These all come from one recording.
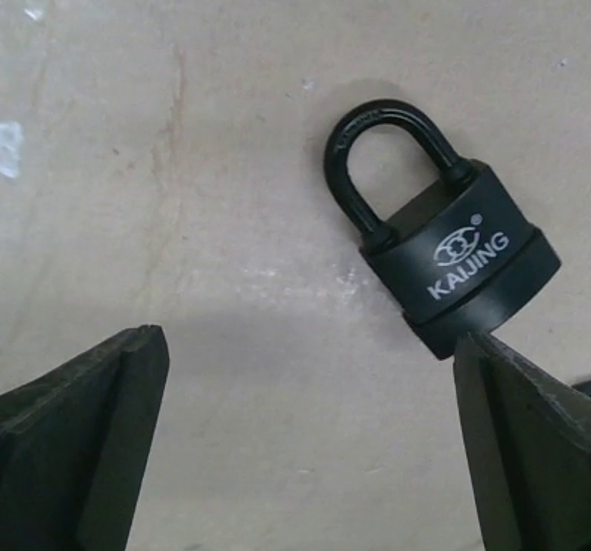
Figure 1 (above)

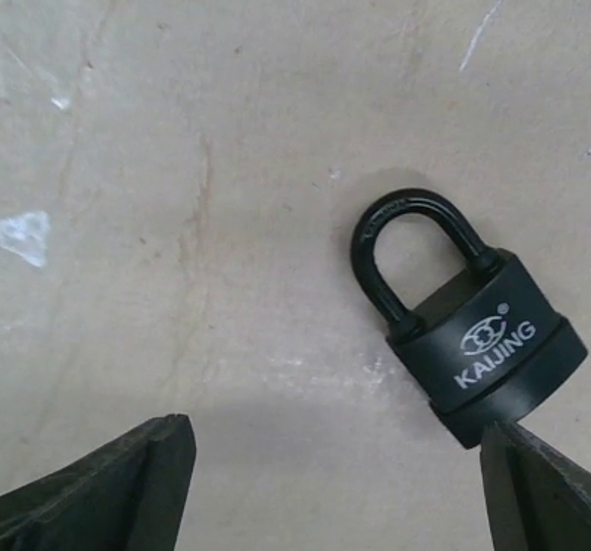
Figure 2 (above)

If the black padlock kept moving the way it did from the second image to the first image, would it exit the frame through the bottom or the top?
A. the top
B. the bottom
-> A
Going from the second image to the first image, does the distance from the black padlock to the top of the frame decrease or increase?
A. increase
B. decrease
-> B
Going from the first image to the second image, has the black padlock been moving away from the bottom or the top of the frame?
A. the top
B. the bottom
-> A
